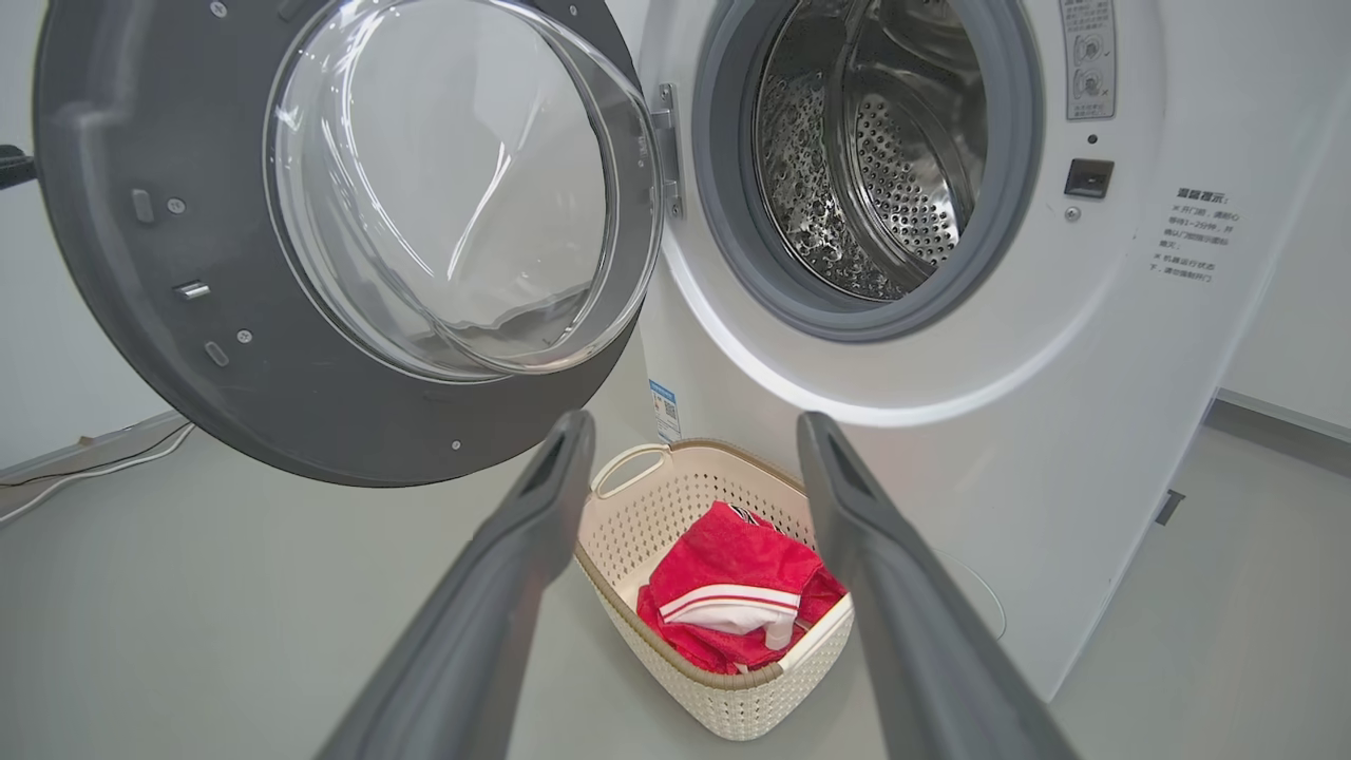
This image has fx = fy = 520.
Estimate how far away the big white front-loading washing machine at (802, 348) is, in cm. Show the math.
Actual size ≈ 56.8 cm
Edges: (119, 348), (1232, 348)
Size in pixels = 1232 − 119 = 1113 px
Distance from the camera = focal length × actual size ÷ size in pixels = 520 × 56.8 ÷ 1113 = 26.5 cm
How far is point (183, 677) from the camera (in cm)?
55.7
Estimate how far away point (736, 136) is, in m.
0.483
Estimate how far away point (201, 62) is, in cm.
23.9
